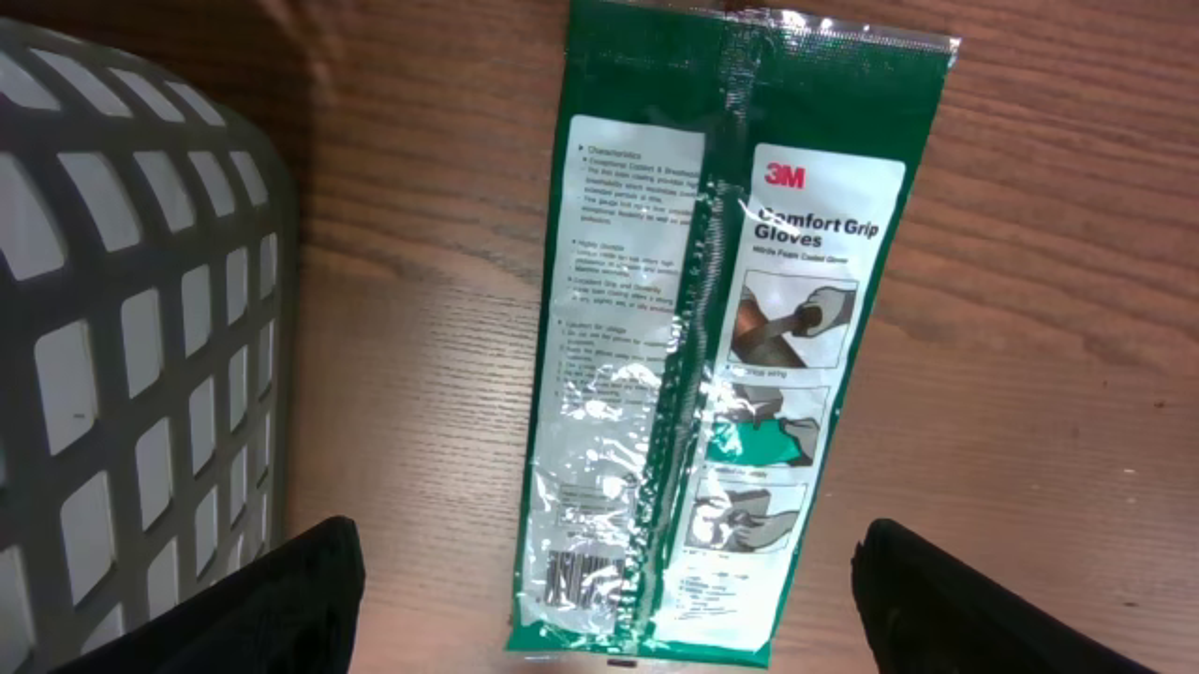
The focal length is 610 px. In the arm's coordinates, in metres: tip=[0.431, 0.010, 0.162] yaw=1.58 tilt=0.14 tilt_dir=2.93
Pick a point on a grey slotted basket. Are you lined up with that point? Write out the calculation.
Grey slotted basket: pixel (147, 195)
Where the gripper would land: (587, 297)
Gap right in the image ≈ -0.100 m
Gap up in the image ≈ 0.049 m
Image right, in the arm's axes = (cos(yaw), sin(yaw)) = (cos(1.58), sin(1.58)) = (-0.009, 1.000)
Image up, in the arm's axes = (-sin(yaw), cos(yaw)) = (-1.000, -0.009)
Move = gap right × image right + gap up × image up = -0.100 × (-0.009, 1.000) + 0.049 × (-1.000, -0.009) = (-0.048, -0.100) m
New position = tip + move = (0.431, 0.010) + (-0.048, -0.100) = (0.383, -0.090) m
Length of the move = √((-0.048)² + (-0.100)²) = 0.111 m
Lined up (within 0.02 m)? 0.111 ≥ 0.02, so no
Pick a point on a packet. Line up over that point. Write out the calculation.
Packet: pixel (746, 115)
Where the gripper would land: (587, 297)
Gap right in the image ≈ 0.059 m
Gap up in the image ≈ 0.070 m
Image right, in the arm's axes = (cos(yaw), sin(yaw)) = (cos(1.58), sin(1.58)) = (-0.009, 1.000)
Image up, in the arm's axes = (-sin(yaw), cos(yaw)) = (-1.000, -0.009)
Move = gap right × image right + gap up × image up = 0.059 × (-0.009, 1.000) + 0.070 × (-1.000, -0.009) = (-0.071, 0.058) m
New position = tip + move = (0.431, 0.010) + (-0.071, 0.058) = (0.360, 0.068) m
Length of the move = √((-0.071)² + 0.058²) = 0.092 m
Lined up before moving (within 0.02 m)? 0.092 ≥ 0.02, so no
